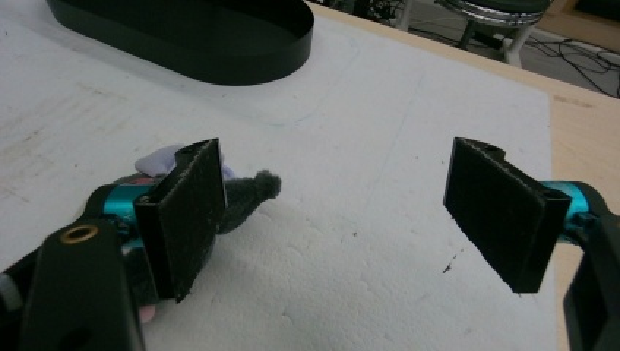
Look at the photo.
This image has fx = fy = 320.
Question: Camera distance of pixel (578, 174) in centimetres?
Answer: 25.1 centimeters.

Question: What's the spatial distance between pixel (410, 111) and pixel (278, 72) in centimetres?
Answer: 12.3 centimeters.

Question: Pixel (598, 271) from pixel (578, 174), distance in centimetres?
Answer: 24.5 centimeters.

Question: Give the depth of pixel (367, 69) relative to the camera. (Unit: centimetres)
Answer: 31.9 centimeters.

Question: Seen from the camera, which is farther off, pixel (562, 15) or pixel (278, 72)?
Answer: Pixel (562, 15).

